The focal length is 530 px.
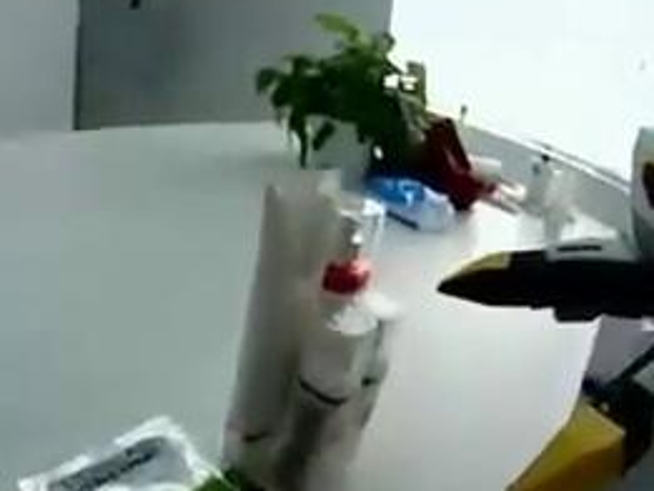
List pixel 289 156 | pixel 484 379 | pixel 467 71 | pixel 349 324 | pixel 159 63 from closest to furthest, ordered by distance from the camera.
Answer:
pixel 349 324, pixel 484 379, pixel 289 156, pixel 467 71, pixel 159 63

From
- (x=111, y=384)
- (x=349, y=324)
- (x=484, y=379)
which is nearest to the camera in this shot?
(x=349, y=324)

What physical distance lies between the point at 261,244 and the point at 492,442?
0.916ft

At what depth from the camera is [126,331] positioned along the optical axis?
0.421 metres

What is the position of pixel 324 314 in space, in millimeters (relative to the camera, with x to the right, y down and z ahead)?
(-1, 35, 274)

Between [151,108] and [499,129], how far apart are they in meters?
2.114

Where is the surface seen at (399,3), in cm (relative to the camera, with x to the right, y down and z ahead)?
(43.6, -118.8, 243.1)

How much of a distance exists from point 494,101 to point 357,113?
1.541 m

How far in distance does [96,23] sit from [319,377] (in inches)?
147.37

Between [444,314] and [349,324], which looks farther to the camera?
[444,314]

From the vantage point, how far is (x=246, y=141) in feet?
4.476

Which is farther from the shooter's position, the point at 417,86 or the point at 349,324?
the point at 417,86

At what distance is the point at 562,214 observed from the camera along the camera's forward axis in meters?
1.345

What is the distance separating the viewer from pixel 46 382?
33.5 cm

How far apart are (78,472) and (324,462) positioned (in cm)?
14.6

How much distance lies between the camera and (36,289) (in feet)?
1.492

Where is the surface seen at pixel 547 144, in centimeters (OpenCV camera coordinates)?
(102.9, -49.6, 226.1)

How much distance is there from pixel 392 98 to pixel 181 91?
7.793 feet

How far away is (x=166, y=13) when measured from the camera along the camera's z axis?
301.2 cm

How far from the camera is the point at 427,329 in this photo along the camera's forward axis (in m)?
0.565

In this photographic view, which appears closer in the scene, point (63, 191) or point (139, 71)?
point (63, 191)

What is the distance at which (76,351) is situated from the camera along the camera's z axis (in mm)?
377

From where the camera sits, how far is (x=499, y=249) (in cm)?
96.1
